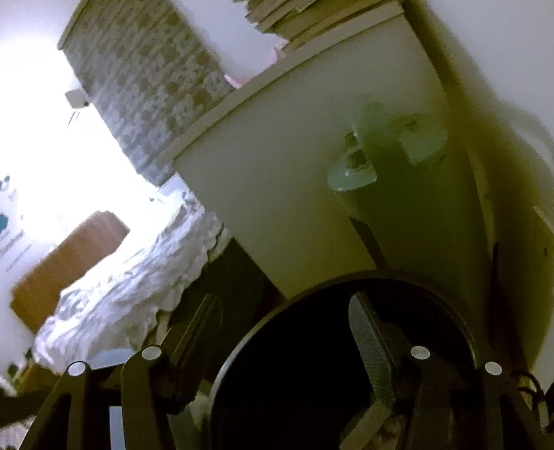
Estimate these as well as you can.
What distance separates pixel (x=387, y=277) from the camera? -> 9.9 in.
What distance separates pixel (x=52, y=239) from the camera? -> 80.1 in.
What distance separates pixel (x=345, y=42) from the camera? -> 14.0 in.
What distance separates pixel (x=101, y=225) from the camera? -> 97.2 in.
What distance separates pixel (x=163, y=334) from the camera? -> 26.5 in.
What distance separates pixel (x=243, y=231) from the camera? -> 25.3 in.
